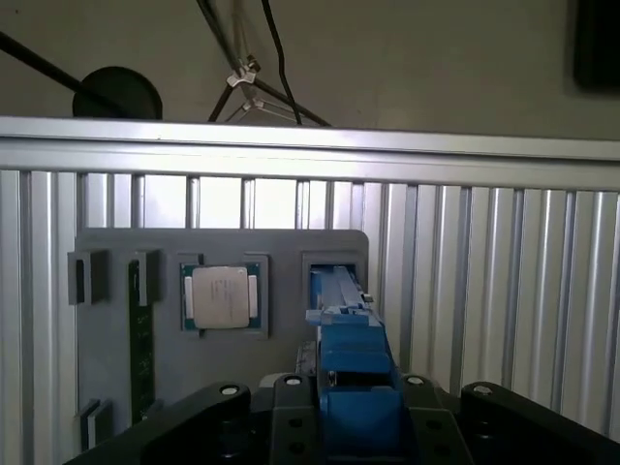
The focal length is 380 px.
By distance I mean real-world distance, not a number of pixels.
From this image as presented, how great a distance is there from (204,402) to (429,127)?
1137mm

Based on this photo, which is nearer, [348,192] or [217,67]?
[348,192]

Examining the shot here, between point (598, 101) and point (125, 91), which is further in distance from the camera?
point (598, 101)

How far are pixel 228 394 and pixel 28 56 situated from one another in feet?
2.90

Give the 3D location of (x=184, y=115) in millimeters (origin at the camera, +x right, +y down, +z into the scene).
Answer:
(-362, -338, 1074)

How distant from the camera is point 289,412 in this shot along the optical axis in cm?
8.6

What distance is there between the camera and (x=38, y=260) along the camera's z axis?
10.65 inches

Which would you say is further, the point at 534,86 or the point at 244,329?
the point at 534,86

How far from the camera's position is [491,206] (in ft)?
0.92

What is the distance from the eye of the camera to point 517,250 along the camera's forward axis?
283 mm

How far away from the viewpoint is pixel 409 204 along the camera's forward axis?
280 mm

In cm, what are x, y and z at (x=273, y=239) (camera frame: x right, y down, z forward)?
(-2.7, 0.3, 26.8)

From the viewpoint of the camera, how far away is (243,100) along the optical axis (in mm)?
934

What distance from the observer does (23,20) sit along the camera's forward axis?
3.443 feet

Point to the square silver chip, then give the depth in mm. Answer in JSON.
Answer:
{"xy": [222, 295], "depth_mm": 256}

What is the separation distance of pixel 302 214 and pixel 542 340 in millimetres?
207

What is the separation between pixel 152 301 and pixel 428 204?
208 mm

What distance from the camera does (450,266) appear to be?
0.28 meters
